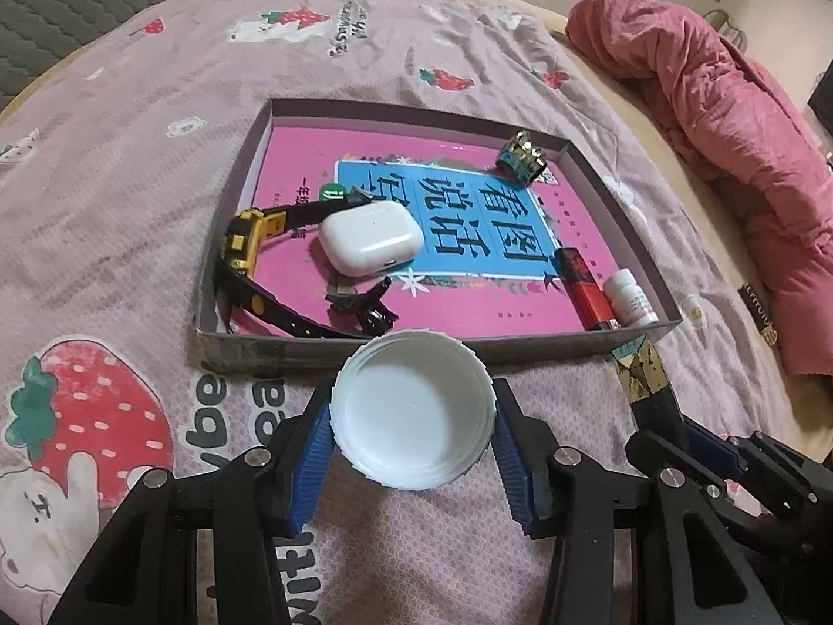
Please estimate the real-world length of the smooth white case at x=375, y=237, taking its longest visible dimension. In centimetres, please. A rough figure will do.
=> 6 centimetres.
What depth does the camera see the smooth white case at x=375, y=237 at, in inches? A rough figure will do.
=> Estimated at 8 inches.
